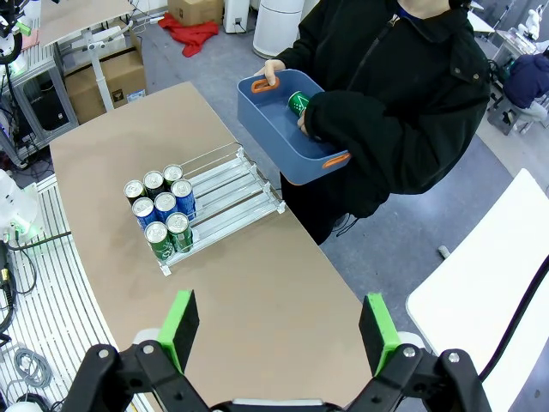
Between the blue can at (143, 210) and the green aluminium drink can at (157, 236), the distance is 7.4 cm.
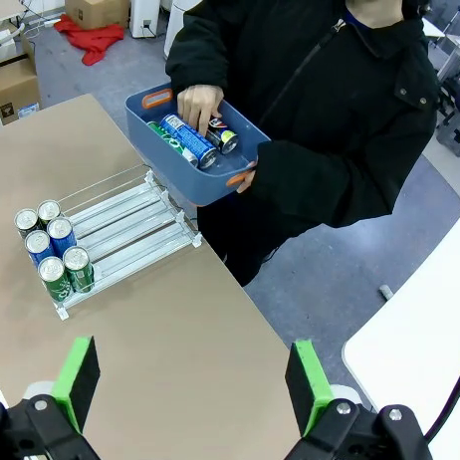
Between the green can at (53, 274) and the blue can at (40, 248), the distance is 6.4 cm.
